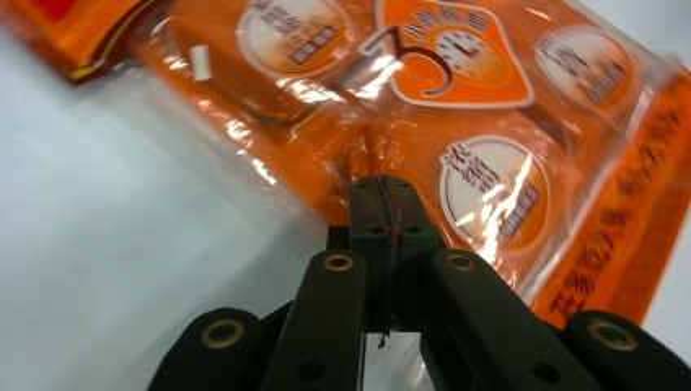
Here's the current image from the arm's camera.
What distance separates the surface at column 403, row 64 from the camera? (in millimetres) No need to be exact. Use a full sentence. From the lens, the surface at column 403, row 64 is about 109 mm away.
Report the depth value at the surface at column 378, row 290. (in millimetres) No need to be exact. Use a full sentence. The estimated depth of the surface at column 378, row 290 from the camera is 75 mm.
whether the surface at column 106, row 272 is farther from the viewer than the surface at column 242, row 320 Yes.
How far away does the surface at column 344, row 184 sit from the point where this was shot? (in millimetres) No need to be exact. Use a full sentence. The camera sees the surface at column 344, row 184 at a depth of 98 mm.
